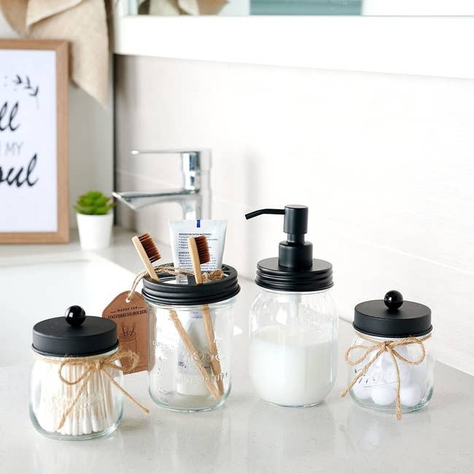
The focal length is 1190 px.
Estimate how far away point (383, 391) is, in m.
1.127
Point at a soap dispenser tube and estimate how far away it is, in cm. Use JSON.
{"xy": [292, 321], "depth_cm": 113.9}
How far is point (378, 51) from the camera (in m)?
1.283
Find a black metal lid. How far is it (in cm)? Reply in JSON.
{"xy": [190, 290], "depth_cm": 108.1}
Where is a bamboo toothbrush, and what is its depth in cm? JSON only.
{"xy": [146, 259], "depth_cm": 110.3}
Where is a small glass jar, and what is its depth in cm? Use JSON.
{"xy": [205, 350], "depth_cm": 110.7}
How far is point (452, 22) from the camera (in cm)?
119.1
